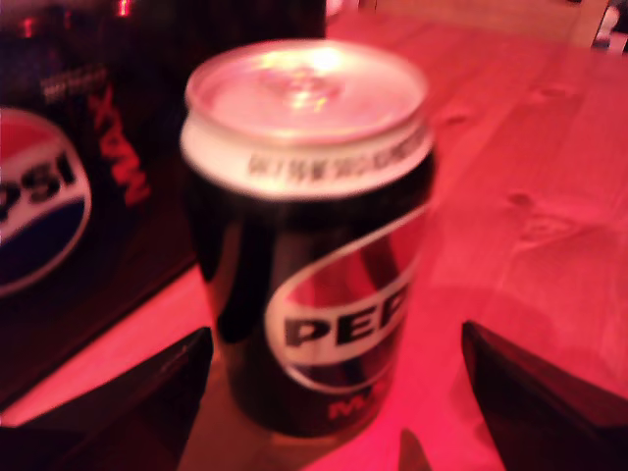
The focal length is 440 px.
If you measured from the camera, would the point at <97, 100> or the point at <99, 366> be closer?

The point at <97, 100>.

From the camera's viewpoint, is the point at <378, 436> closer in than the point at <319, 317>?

No.

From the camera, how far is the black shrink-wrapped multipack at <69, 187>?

Approximately 152 millimeters.

